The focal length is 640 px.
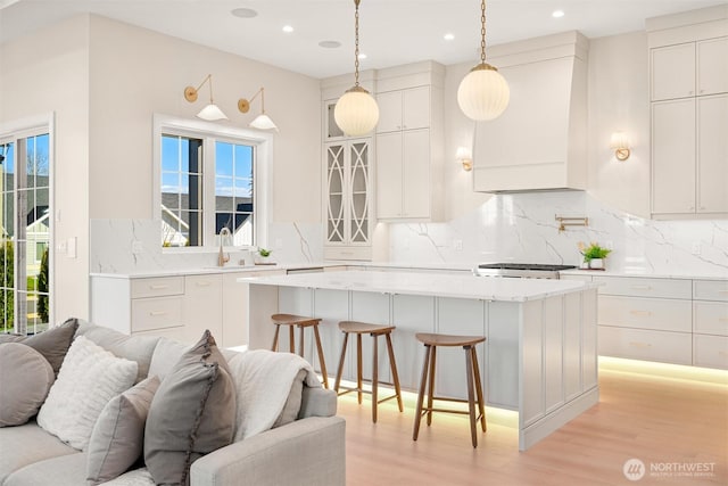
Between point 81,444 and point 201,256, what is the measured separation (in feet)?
13.1

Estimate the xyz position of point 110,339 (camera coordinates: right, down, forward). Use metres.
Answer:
(-1.13, 0.43, 2.86)

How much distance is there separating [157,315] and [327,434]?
3.48 meters

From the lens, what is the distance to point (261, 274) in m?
6.25

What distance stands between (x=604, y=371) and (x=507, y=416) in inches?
68.5

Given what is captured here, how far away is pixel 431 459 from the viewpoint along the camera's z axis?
3.39m

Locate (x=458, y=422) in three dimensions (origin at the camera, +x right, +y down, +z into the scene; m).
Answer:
(0.59, 1.12, 3.98)

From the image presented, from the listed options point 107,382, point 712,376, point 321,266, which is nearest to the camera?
point 107,382

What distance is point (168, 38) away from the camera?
5.95m

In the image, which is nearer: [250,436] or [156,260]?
[250,436]

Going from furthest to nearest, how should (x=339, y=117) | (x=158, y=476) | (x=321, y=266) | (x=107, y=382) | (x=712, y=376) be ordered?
(x=321, y=266)
(x=712, y=376)
(x=339, y=117)
(x=107, y=382)
(x=158, y=476)

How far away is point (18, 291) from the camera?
6.18 m

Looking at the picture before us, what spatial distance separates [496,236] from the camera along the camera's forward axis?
673cm

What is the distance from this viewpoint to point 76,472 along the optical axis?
2.12 metres

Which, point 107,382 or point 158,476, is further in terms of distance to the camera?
point 107,382

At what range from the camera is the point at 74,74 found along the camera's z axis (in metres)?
5.45

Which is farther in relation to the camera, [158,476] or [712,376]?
[712,376]

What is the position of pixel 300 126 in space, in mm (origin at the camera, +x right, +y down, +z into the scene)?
(-726, -1335, 7383)

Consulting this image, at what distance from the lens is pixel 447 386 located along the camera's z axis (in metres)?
4.15

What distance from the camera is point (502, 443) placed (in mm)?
3635

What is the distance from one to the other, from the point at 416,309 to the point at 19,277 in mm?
4138

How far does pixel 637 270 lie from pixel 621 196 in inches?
27.7

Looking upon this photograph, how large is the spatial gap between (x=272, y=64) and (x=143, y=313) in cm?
315
